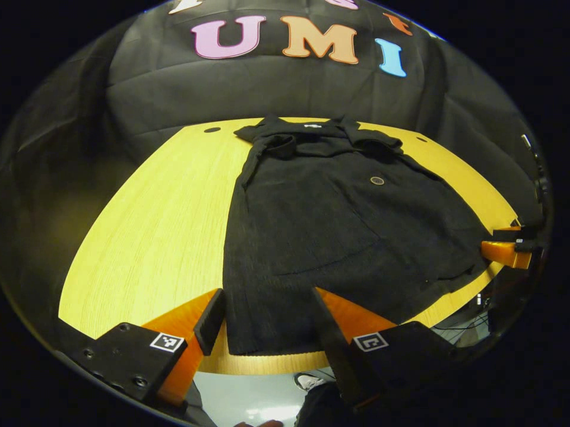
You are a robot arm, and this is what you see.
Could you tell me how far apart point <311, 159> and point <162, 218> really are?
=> 24.8 centimetres.
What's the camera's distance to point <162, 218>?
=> 19.5 centimetres.
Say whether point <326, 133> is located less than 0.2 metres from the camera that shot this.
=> No.
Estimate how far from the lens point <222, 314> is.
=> 11.4 centimetres.
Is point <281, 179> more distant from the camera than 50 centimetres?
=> No.
